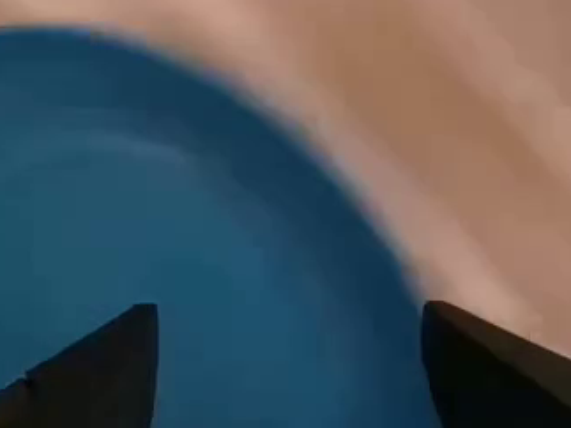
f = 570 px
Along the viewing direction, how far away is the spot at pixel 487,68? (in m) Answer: Roughly 0.161 m from the viewpoint.
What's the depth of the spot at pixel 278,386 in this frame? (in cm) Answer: Approximately 20.2 cm.
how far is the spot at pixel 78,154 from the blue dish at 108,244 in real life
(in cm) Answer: Around 3.4 cm, point to point.
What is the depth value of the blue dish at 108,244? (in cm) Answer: About 20.2 cm.
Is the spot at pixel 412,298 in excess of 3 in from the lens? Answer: yes
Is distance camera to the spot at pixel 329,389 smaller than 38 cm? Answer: yes
